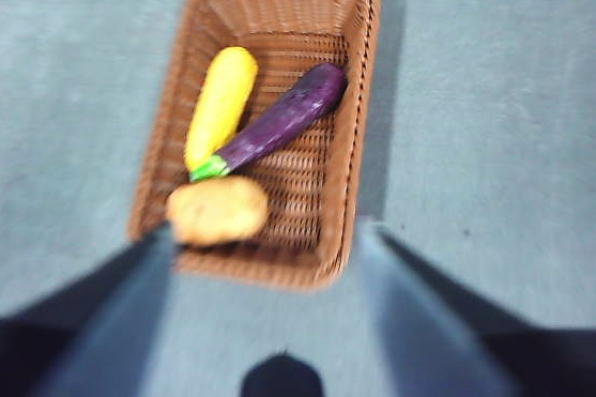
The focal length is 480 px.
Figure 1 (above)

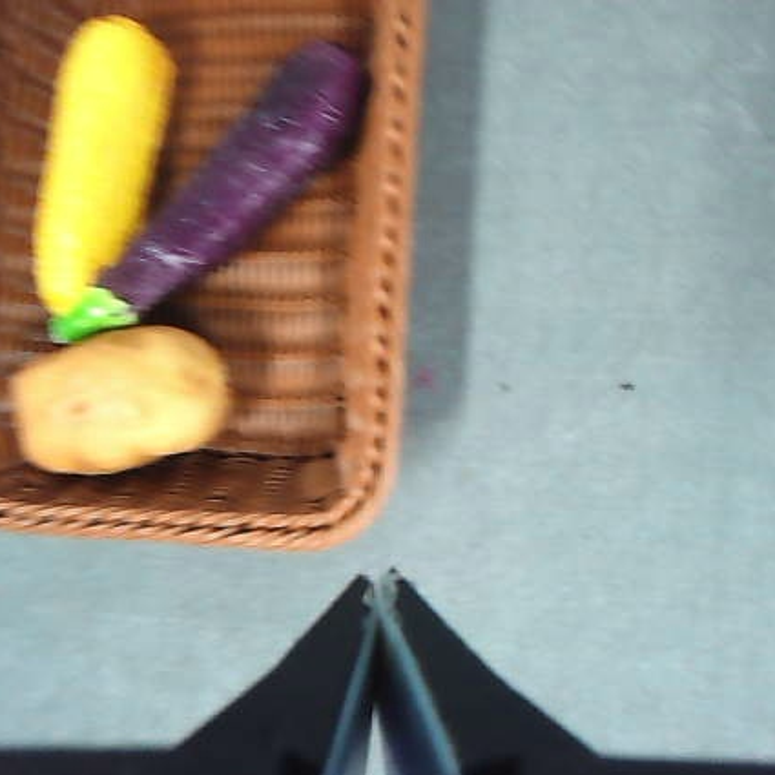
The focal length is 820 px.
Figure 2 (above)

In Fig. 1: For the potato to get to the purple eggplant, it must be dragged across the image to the right.
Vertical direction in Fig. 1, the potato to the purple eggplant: up.
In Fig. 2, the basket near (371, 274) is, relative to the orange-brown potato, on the right.
